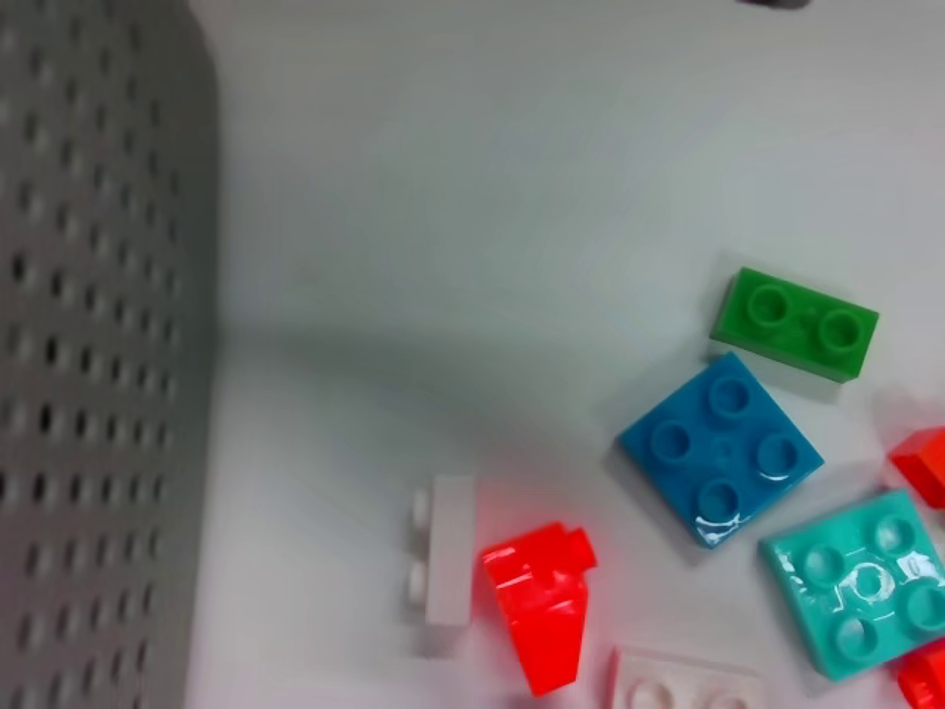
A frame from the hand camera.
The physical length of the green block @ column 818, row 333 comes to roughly 30mm.
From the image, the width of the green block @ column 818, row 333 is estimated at 17mm.
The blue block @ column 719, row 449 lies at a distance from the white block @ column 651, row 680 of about 50mm.
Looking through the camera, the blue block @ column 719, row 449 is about 193mm away.
